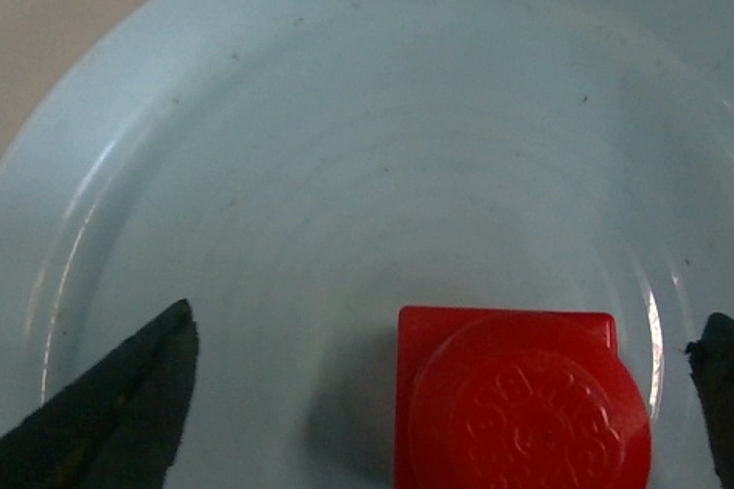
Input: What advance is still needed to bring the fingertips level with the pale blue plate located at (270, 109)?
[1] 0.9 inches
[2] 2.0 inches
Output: 2
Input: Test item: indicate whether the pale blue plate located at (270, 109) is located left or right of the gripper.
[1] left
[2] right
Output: 1
